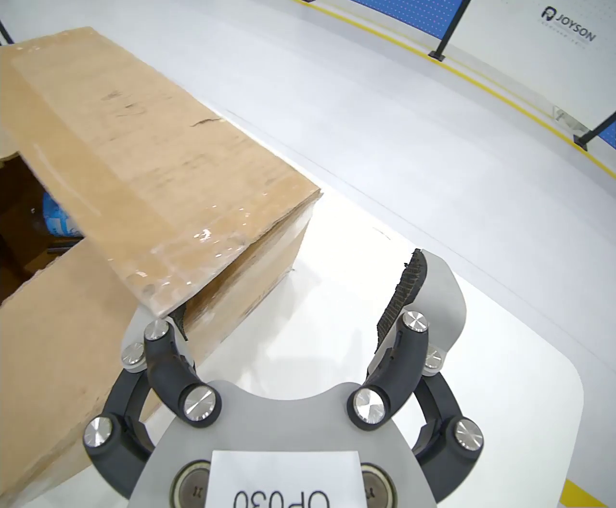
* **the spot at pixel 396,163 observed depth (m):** 1.28
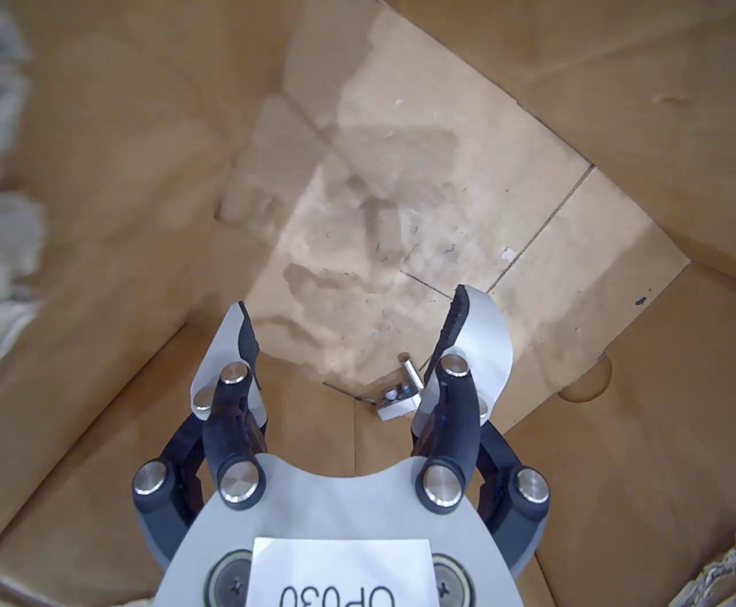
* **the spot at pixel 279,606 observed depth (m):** 0.07
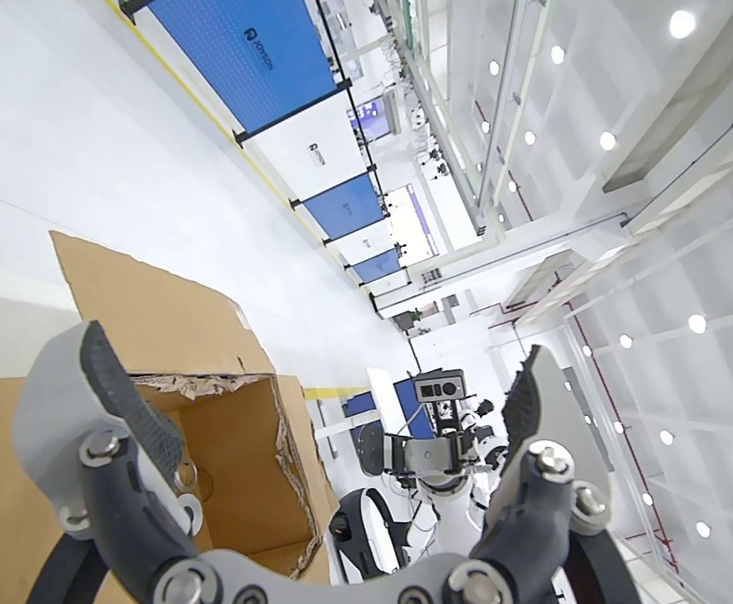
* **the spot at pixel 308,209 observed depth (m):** 5.20
